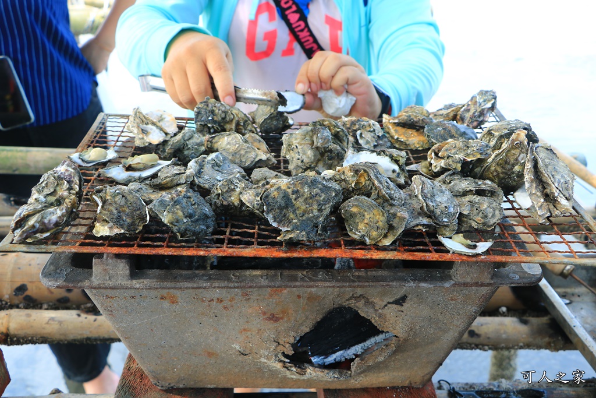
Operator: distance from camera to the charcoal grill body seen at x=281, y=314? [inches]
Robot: 20.2 in.
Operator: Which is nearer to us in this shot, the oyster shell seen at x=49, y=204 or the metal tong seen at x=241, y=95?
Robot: The oyster shell.
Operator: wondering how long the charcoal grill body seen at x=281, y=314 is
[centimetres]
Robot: 49.2 cm.
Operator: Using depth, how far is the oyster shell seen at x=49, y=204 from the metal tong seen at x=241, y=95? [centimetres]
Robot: 30.7 cm.
